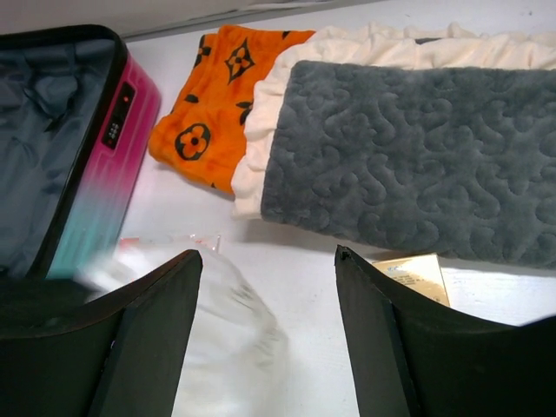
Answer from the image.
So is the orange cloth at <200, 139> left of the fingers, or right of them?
left
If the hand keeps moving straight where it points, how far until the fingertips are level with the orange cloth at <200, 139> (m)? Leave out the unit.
0.305
